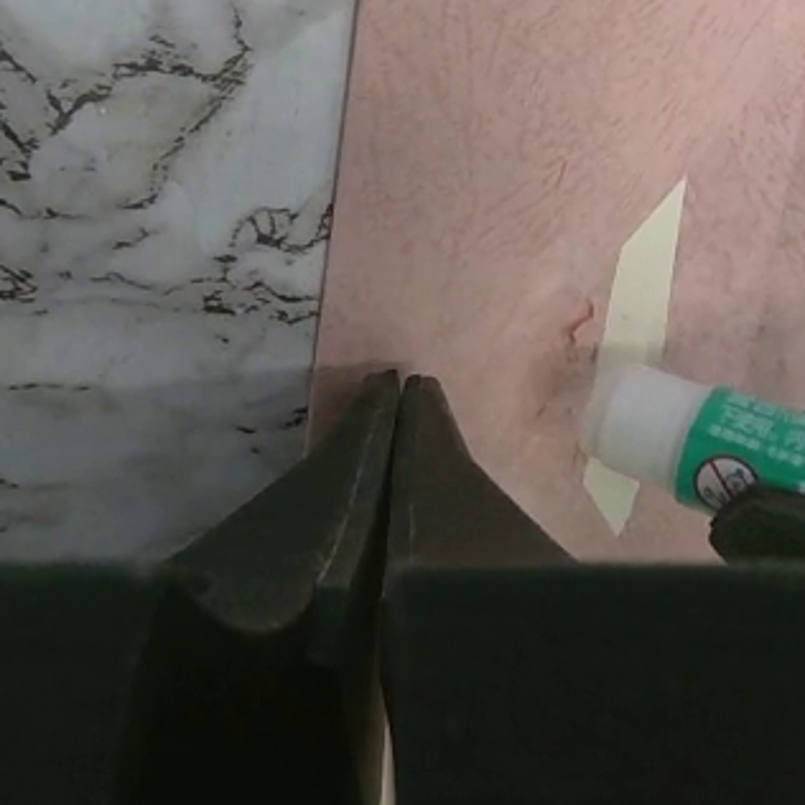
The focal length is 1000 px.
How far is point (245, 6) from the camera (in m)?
0.124
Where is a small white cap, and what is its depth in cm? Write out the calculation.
Position in the image: (638, 419)
Edges: (622, 471), (658, 373)
Size in the image = √((658 - 622)² + (471 - 373)²) = 104 px
Physical size ≈ 1.6 cm
Distance from the camera = focal length · physical size / size in the image = 1000 · 1.6 / 104 = 15.4 cm
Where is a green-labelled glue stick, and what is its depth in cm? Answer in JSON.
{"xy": [696, 439], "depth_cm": 14.5}
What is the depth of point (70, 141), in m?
0.115
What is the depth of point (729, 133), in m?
0.187
